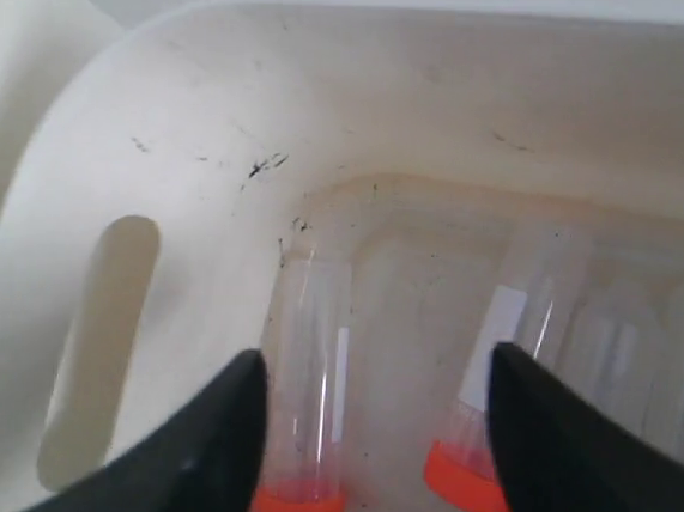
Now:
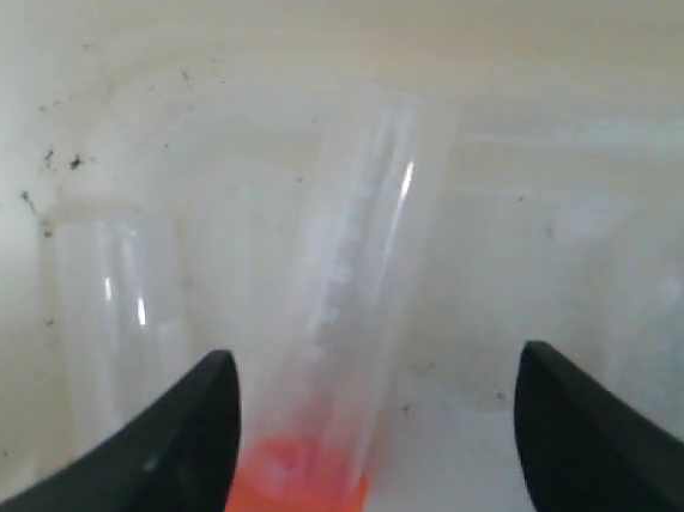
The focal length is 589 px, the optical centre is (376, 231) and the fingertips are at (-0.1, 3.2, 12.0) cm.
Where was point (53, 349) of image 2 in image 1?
[269, 336]
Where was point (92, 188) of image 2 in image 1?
[308, 243]
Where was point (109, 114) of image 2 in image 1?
[329, 203]
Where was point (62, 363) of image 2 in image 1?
[272, 345]
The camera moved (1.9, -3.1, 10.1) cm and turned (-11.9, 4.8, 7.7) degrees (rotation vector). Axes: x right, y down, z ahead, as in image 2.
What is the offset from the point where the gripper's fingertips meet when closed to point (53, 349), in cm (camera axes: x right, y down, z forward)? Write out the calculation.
Same point in image 1: (269, 336)
Lens distortion: small
Without the rotation = (269, 336) rotated by (11.9, -4.8, -7.7) degrees = (226, 230)
Shift in x = 226 − 53 = 173 px
Pixels from centre = 226 − 376 = -150 px
Depth = (focal length × move right − pixels from centre × move ahead) / shift = (589 × 1.9 − (-150) × 10.1) / 173 = (1119.1 − (-1515)) / 173 = 2634.1 / 173 = 15.2 cm
Right of the camera = (x − centre x) × depth / focal length = (53 − 376) × 15.2 / 589 = -8.3 cm
Down from the camera = (y − centre y) × depth / focal length = (349 − 231) × 15.2 / 589 = 3.0 cm
From the fingertips = (right, down, depth) − fingertips = (-8.3, 3.0, 15.2) − (-0.1, 3.2, 12.0) = (-8.2, -0.2, 3.2) cm
Between the fingers? no
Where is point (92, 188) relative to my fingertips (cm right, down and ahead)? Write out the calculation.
Same point in image 1: (308, 243)
Lens distortion: small
Without the rotation = (308, 243) rotated by (11.9, -4.8, -7.7) degrees = (250, 132)
Shift in x = 250 − 92 = 158 px
Pixels from centre = 250 − 376 = -126 px
Depth = (focal length × move right − pixels from centre × move ahead) / shift = (589 × 1.9 − (-126) × 10.1) / 158 = (1119.1 − (-1272.6)) / 158 = 2391.7 / 158 = 15.1 cm
Right of the camera = (x − centre x) × depth / focal length = (92 − 376) × 15.1 / 589 = -7.3 cm
Down from the camera = (y − centre y) × depth / focal length = (188 − 231) × 15.1 / 589 = -1.1 cm
From the fingertips = (right, down, depth) − fingertips = (-7.3, -1.1, 15.1) − (-0.1, 3.2, 12.0) = (-7.2, -4.3, 3.1) cm
Between the fingers? no
